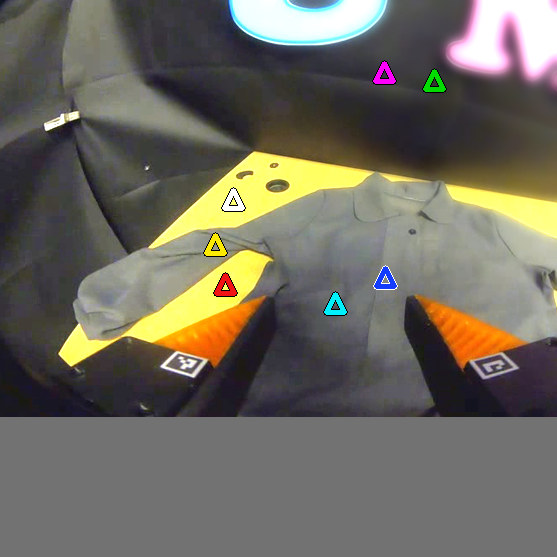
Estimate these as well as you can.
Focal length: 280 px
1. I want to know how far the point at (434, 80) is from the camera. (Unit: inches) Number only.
13.8
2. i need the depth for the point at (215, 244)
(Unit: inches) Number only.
18.8
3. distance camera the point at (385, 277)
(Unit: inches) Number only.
14.8
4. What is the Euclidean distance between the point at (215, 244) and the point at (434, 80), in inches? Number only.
19.8
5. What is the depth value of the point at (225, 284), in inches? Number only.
16.2
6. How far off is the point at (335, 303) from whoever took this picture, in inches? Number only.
14.0
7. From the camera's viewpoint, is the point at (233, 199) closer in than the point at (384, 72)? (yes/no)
No.
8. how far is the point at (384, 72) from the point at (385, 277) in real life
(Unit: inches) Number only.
15.2
